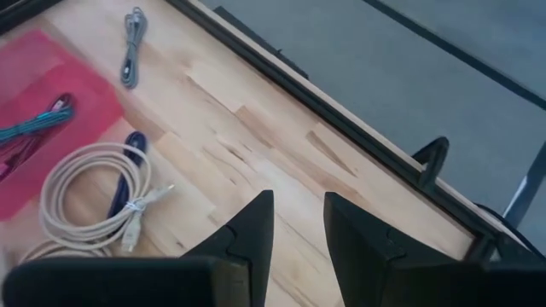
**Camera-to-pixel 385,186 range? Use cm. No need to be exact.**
44 cm

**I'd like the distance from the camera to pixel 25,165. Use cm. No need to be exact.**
39 cm

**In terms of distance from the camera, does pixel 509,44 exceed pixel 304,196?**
yep

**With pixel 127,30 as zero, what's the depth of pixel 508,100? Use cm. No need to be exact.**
108 cm

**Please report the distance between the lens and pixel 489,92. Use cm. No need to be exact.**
161 cm

